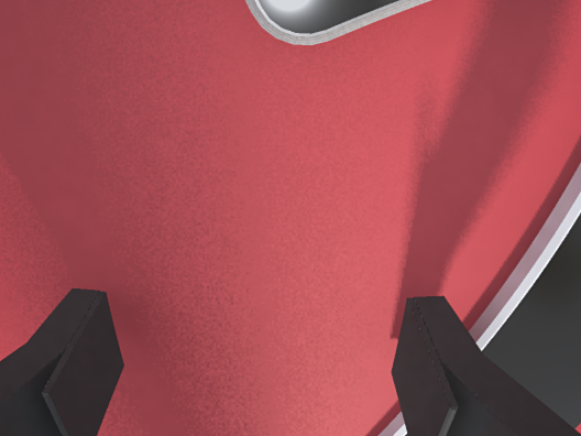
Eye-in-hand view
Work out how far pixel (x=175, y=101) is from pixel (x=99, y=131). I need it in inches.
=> 0.7
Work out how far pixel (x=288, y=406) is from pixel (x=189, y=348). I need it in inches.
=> 1.4
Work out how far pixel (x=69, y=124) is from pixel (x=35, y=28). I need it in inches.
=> 0.9
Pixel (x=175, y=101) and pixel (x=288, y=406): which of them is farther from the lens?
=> pixel (x=288, y=406)
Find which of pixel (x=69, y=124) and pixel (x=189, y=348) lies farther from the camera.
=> pixel (x=189, y=348)
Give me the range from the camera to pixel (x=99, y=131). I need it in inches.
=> 3.2
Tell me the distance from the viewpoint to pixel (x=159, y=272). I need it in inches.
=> 3.8
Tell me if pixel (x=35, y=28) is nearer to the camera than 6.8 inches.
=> yes
